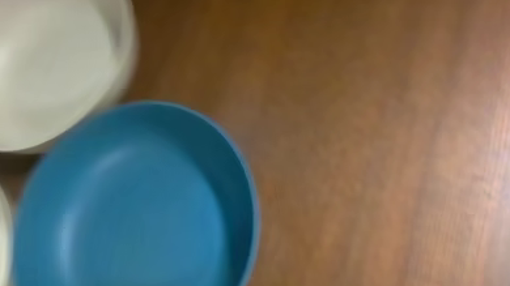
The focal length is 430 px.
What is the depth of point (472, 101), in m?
0.310
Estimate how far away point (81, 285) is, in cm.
34.8
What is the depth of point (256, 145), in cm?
34.9
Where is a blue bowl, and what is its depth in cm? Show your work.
Position in the image: (137, 220)
Edges: (15, 238), (256, 238)
Size in pixels = 256 - 15 = 241 px
Physical size ≈ 19.0 cm
Depth = focal length · physical size / size in pixels = 430 · 19.0 / 241 = 33.9 cm
